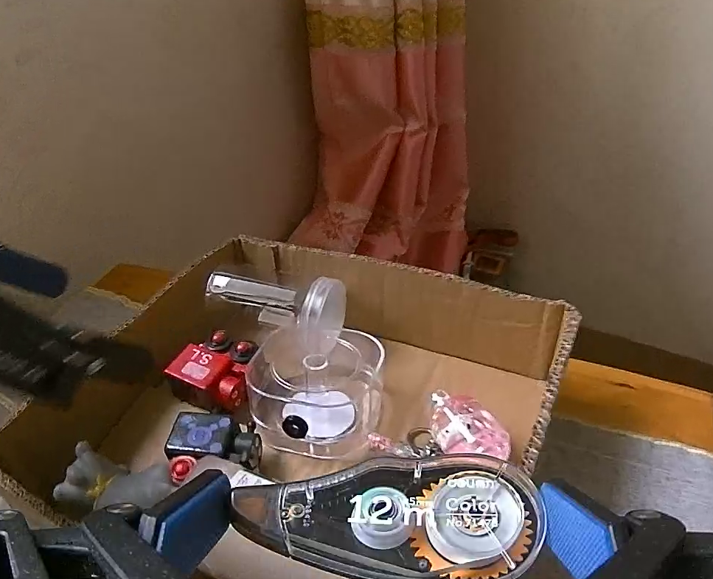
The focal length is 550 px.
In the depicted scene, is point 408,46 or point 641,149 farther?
point 641,149

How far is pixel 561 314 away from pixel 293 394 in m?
0.166

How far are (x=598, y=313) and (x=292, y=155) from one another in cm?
73.9

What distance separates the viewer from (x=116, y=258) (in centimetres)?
59.8

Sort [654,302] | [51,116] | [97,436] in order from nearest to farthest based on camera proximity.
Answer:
[97,436] < [51,116] < [654,302]

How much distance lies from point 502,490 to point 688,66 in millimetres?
989

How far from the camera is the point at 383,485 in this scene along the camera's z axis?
0.400 ft

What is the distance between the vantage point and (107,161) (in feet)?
1.812

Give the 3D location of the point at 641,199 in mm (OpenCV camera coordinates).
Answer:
(554, -190, 969)

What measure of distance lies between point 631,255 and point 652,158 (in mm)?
216

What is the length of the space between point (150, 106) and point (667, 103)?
854 millimetres

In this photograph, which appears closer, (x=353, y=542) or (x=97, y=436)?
(x=353, y=542)

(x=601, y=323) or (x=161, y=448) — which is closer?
(x=161, y=448)

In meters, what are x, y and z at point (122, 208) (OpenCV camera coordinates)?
(-0.269, -0.099, 0.590)

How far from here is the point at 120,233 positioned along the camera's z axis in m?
0.596

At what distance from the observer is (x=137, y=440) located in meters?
0.312

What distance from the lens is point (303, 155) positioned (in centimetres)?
91.7

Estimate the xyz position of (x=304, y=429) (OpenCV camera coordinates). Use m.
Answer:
(-0.029, 0.076, 0.292)

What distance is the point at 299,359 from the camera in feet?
1.058

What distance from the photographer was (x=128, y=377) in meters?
0.217

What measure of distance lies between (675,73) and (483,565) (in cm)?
100.3

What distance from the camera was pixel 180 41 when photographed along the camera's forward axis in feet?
1.962

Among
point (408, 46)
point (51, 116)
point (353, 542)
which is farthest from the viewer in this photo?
point (408, 46)
